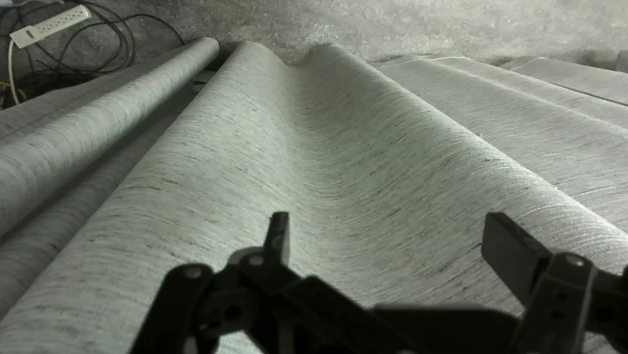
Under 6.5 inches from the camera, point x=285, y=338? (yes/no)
yes
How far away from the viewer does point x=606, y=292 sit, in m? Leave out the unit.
0.110
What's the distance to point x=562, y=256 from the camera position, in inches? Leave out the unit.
4.6
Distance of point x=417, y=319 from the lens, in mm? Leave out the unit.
91
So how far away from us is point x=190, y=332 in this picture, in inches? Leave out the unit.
3.4
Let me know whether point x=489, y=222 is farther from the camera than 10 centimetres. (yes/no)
yes
